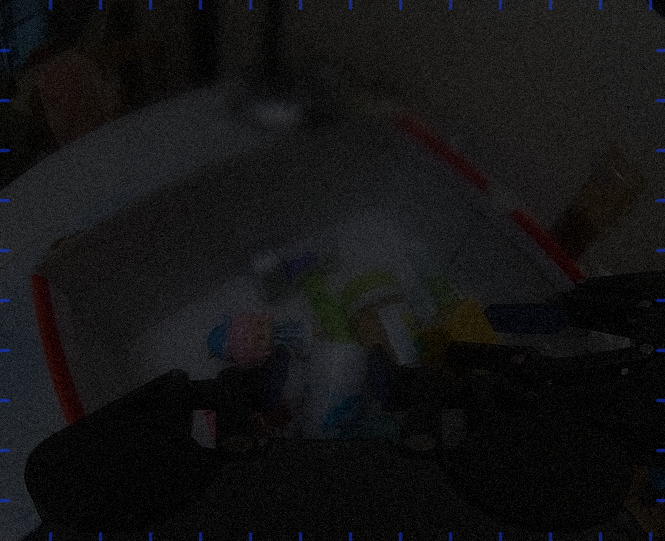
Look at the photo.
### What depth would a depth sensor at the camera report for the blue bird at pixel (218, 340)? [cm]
18.6 centimeters

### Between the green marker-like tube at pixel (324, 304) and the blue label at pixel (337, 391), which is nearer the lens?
the blue label

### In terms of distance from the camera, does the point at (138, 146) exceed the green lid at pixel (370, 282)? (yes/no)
yes

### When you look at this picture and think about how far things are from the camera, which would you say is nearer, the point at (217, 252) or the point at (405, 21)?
the point at (217, 252)

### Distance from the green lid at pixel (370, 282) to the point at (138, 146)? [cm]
34.1 centimeters

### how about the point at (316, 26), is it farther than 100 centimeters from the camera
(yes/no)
no

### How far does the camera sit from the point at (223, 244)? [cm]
20.6 centimeters

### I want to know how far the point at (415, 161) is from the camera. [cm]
23.8 centimeters

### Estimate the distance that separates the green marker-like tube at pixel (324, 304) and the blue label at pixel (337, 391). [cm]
8.8 centimeters

